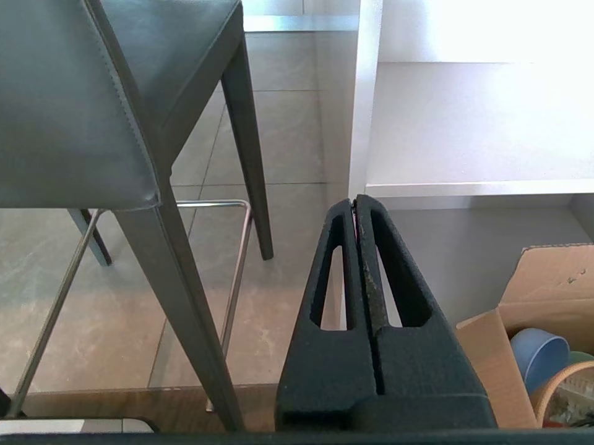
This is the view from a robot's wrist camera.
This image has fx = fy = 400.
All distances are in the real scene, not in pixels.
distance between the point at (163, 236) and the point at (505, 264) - 655 millimetres
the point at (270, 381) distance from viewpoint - 738 millimetres
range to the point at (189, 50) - 424 millimetres
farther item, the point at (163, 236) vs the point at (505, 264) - the point at (505, 264)
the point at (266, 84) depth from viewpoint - 1597 millimetres
